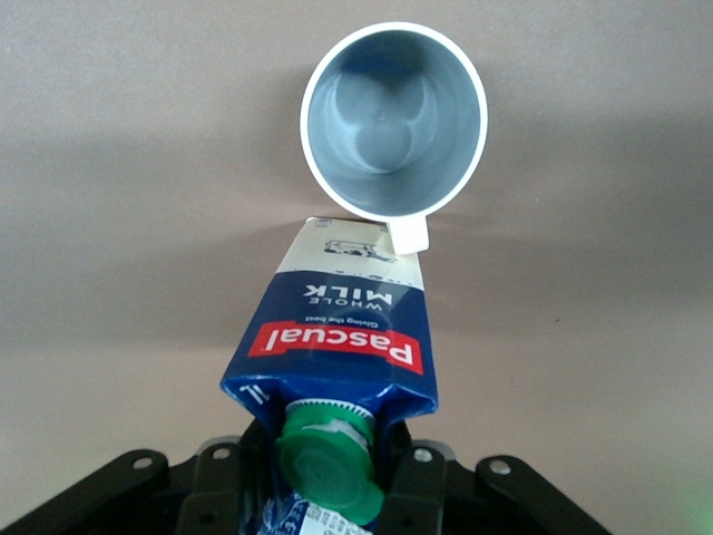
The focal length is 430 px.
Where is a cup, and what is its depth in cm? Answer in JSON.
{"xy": [394, 112], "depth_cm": 25.5}
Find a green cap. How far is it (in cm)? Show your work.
Pixel: (325, 440)
Edges: (319, 400), (335, 510)
Size in the image = √((335 − 319)² + (510 − 400)²) = 111 px
Real size ≈ 3.2 cm
Depth = focal length × real size ÷ size in the image = 430 × 3.2 ÷ 111 = 12.4 cm
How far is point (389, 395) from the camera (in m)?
0.120
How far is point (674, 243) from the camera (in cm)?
30.6
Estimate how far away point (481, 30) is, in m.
0.253
